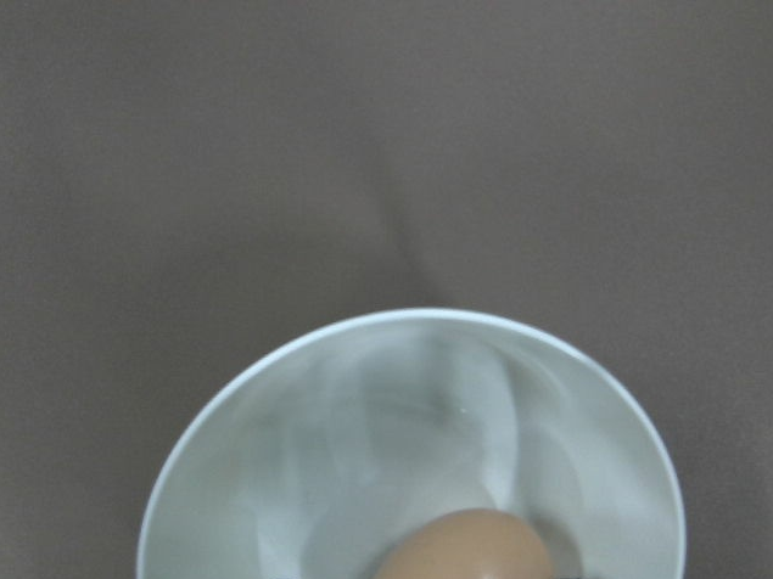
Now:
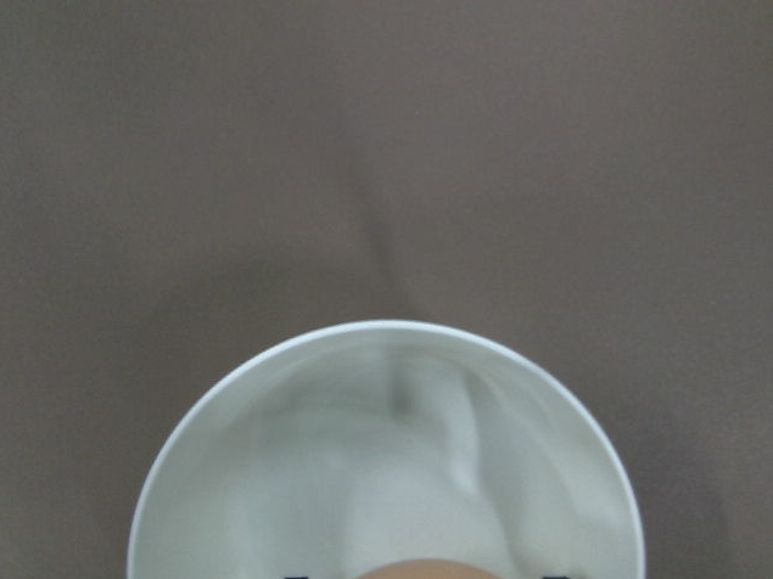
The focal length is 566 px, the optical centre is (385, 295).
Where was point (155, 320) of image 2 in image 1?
[163, 302]
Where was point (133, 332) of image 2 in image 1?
[140, 314]
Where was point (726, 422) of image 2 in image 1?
[769, 412]
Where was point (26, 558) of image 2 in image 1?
[27, 553]
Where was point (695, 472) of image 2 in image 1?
[736, 465]
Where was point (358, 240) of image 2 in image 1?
[379, 217]
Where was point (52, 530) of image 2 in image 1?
[55, 524]
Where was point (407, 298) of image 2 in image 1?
[430, 279]
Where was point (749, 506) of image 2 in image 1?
out of view
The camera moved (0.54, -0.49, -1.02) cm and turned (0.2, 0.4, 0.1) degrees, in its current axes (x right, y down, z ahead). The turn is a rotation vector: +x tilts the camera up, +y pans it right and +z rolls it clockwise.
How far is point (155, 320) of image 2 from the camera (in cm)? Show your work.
In image 1: (163, 302)
Lens distortion: small
With the camera's turn undone = (163, 302) rotated by (-0.2, -0.4, -0.1) degrees = (158, 304)
Disparity in y = 304 - 320 = -16 px
Pixels from centre = 304 - 295 = 9 px
Depth = (focal length * move down - pixels from centre * move ahead) / disparity = (566 * (-0.49) - 9 * (-1.02)) / (-16) = (-277.34 - (-9.18)) / (-16) = -268.16 / (-16) = 16.8 cm
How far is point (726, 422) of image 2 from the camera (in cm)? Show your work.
In image 1: (769, 412)
Lens distortion: small
With the camera's turn undone = (769, 412) rotated by (-0.2, -0.4, -0.1) degrees = (764, 413)
Disparity in x = 764 - 726 = 38 px
Pixels from centre = 764 - 385 = 379 px
Depth = (focal length * move right - pixels from centre * move ahead) / disparity = (566 * 0.54 - 379 * (-1.02)) / 38 = (305.64 - (-386.58)) / 38 = 692.22 / 38 = 18.2 cm
